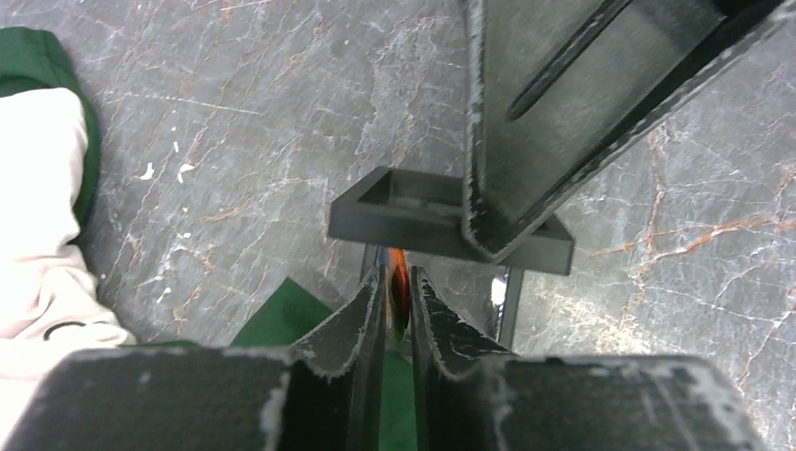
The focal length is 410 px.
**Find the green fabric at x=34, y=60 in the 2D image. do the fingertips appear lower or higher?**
Lower

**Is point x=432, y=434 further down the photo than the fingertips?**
Yes

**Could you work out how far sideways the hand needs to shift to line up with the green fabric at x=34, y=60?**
23.3 cm to the left

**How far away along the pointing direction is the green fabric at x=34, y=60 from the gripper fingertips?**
Around 16.6 cm

